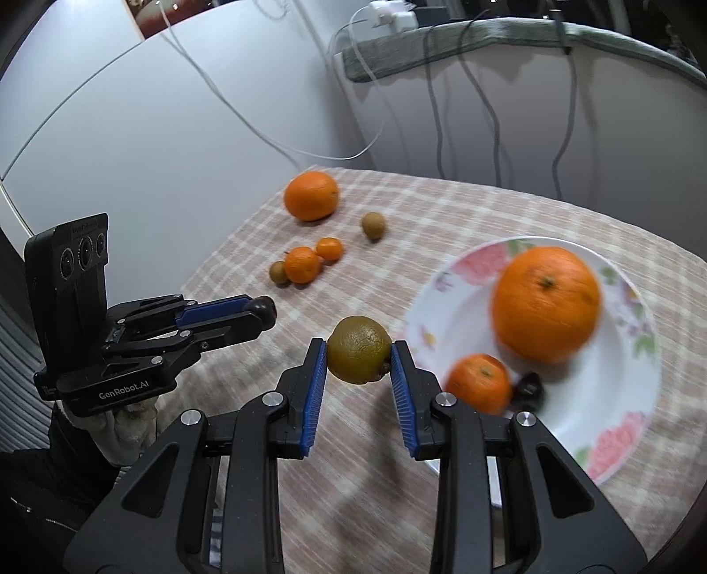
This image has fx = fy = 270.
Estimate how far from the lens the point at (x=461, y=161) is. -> 46.3 cm.
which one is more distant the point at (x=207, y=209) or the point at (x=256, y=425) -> The point at (x=207, y=209).
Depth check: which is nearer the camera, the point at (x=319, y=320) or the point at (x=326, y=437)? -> The point at (x=326, y=437).
